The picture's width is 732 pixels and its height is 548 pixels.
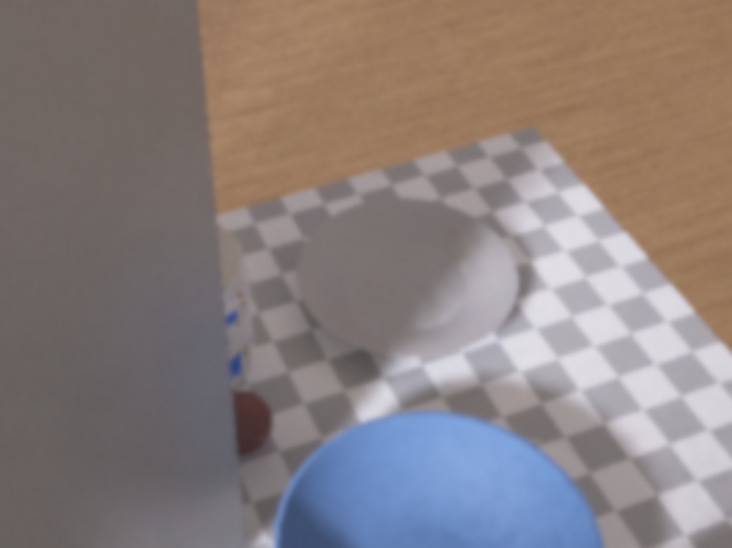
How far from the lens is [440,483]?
2.326 ft

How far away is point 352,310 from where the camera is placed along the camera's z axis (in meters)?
0.81

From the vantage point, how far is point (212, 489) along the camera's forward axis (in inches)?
23.82

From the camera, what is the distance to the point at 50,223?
39.4cm

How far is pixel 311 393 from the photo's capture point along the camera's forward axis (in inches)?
30.33

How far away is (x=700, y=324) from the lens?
2.697ft

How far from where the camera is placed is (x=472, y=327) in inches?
31.37

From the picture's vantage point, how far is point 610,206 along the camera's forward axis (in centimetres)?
217.2
